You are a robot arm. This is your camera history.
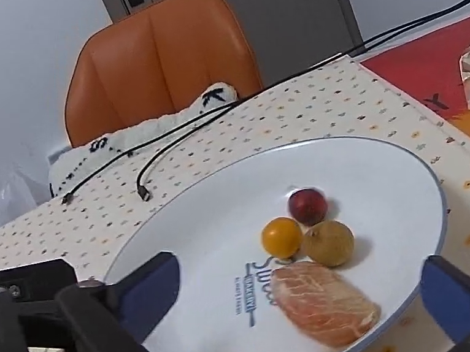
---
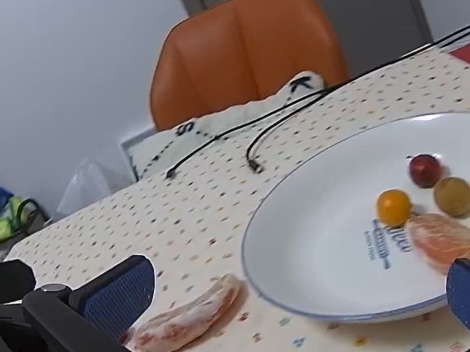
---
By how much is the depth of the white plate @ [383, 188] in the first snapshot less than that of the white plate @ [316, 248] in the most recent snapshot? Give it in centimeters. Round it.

5 cm

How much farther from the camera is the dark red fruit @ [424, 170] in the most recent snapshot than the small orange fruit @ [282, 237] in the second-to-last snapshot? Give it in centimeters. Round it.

6 cm

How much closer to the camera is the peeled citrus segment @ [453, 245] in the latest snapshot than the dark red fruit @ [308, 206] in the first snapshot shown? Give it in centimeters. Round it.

5 cm

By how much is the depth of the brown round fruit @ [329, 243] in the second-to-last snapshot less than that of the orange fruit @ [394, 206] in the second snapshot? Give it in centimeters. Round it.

6 cm

